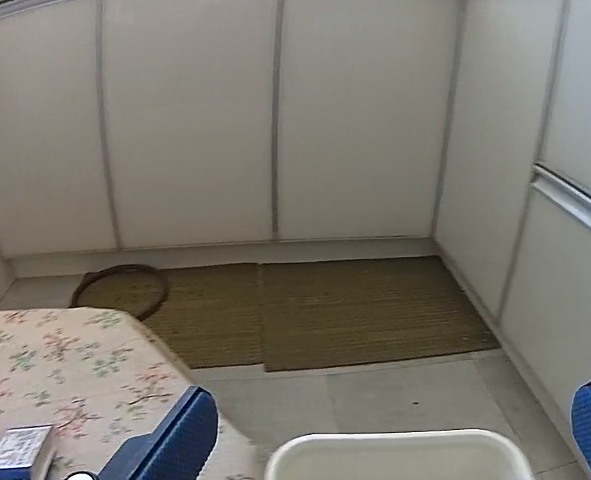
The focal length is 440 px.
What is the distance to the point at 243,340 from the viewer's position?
888 mm

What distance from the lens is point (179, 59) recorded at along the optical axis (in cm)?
87.9

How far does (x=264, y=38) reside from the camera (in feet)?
2.863

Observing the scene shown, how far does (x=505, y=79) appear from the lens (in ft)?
2.296

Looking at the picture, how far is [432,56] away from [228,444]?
0.881 metres

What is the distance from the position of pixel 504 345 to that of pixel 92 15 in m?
1.140

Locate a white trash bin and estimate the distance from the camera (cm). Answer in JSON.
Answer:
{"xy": [404, 458], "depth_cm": 35.8}

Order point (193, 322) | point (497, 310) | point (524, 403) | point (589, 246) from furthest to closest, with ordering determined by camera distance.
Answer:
point (193, 322) > point (497, 310) > point (524, 403) > point (589, 246)

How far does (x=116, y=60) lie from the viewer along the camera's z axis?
86.4 cm

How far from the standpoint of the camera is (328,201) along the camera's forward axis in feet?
3.453

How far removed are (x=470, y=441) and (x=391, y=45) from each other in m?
0.821

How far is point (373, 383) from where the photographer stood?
0.769m

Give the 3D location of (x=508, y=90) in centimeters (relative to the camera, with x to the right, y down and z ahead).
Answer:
(36.7, -27.7, 69.4)

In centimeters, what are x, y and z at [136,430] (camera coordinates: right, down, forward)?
(-16.0, 17.4, 37.5)

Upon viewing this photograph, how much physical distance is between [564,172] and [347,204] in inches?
22.56

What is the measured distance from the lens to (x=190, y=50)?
871 millimetres

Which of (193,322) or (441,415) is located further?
(193,322)

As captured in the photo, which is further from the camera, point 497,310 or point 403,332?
point 403,332
